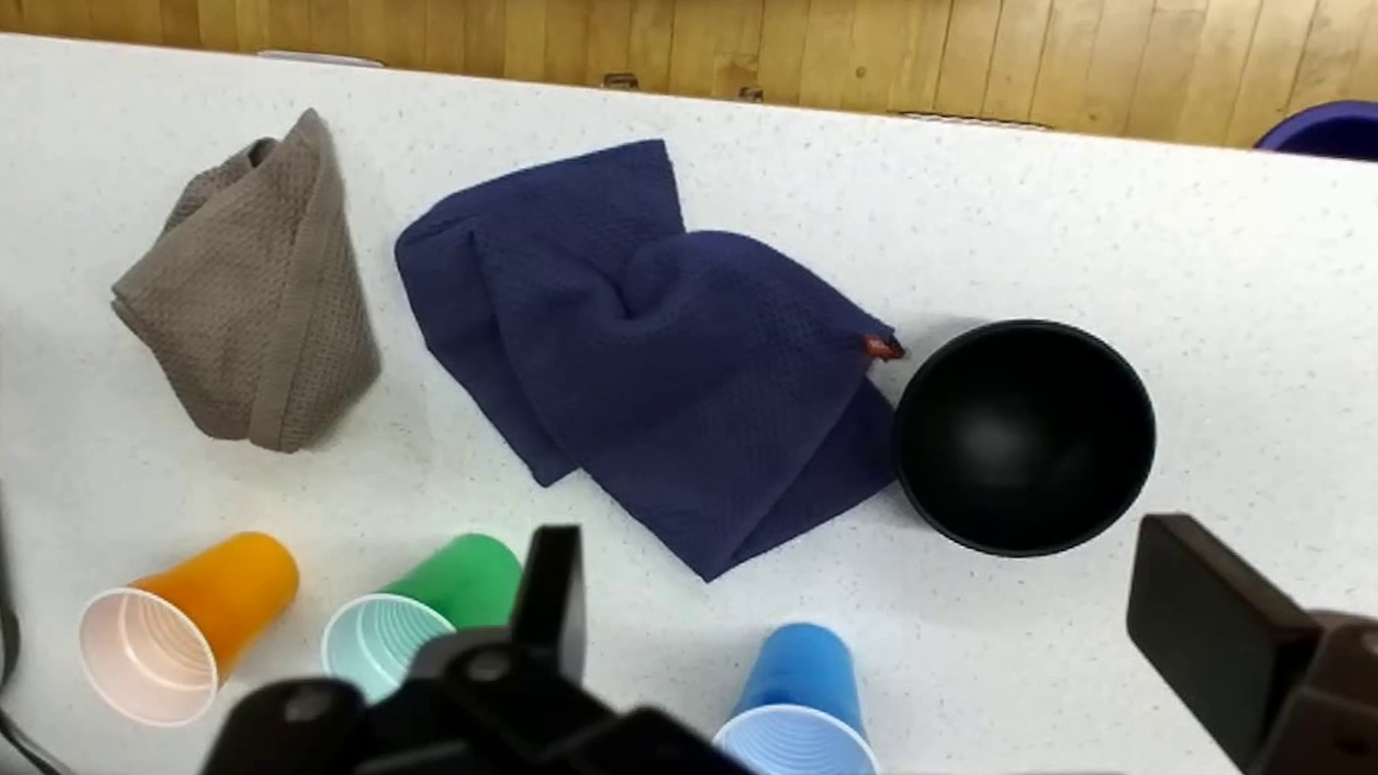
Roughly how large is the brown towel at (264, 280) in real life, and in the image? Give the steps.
True size ≈ 14.9 cm
Edges: (193, 180), (350, 401)
Apparent size = √((350 - 193)² + (401 - 180)²) = 271 px
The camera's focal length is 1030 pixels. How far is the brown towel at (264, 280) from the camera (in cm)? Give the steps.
Distance = focal length × true size / apparent size = 1030 × 14.9 / 271 = 56.6 cm
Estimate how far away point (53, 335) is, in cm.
66.9
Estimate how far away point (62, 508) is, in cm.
72.1
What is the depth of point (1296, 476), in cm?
54.0
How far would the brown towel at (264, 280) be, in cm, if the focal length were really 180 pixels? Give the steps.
Distance = focal length × true size / apparent size = 180 × 14.9 / 271 = 9.9 cm
